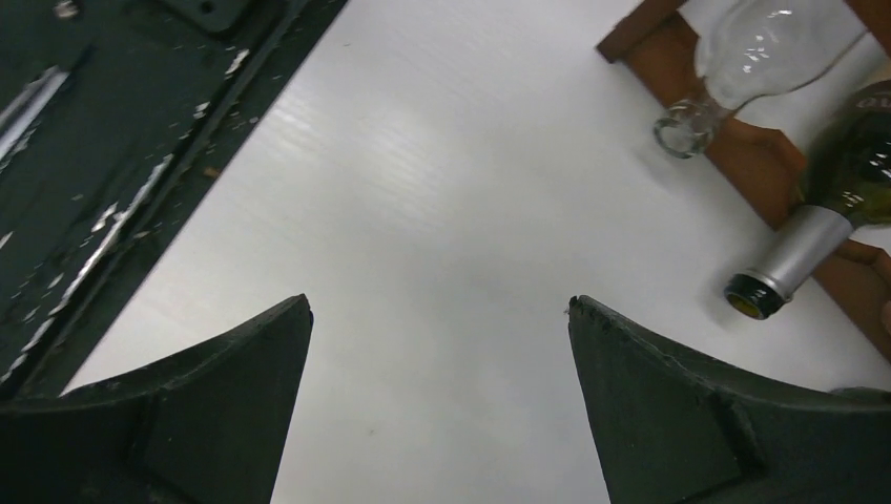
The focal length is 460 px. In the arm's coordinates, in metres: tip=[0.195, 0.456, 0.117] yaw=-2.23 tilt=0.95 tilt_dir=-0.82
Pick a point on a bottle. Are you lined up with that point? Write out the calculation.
Bottle: at (846, 177)
Where the gripper would land if lowered straight down: (399, 291)
Offset right in the picture ≈ 0.247 m
Offset up in the picture ≈ 0.063 m
Picture right, in the arm's axes = (cos(yaw), sin(yaw)) = (cos(-2.23), sin(-2.23)) = (-0.612, -0.790)
Picture up, in the arm's axes = (-sin(yaw), cos(yaw)) = (0.790, -0.612)
Move = offset right * picture right + offset up * picture up = 0.247 * (-0.612, -0.790) + 0.063 * (0.790, -0.612) = (-0.101, -0.234) m
Target = tip + move = (0.195, 0.456) + (-0.101, -0.234) = (0.094, 0.222) m
Distance to move = sqrt((-0.101)^2 + (-0.234)^2) = 0.255 m
Lined up (within 0.02 m)? 0.255 >= 0.02, so no
